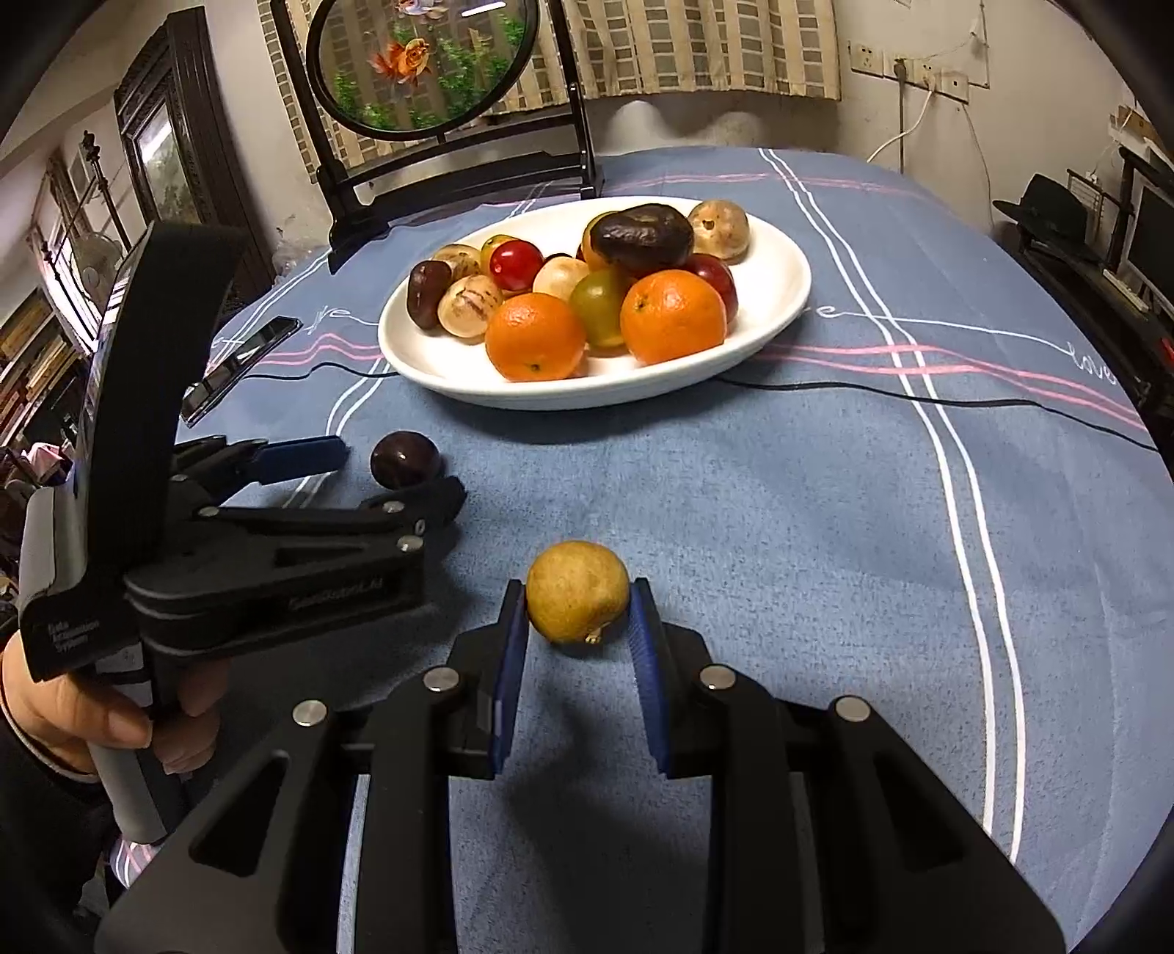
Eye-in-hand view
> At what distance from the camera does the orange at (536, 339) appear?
18.2 cm
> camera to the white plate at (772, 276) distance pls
23.0 cm
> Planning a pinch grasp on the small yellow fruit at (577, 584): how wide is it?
2.6 cm
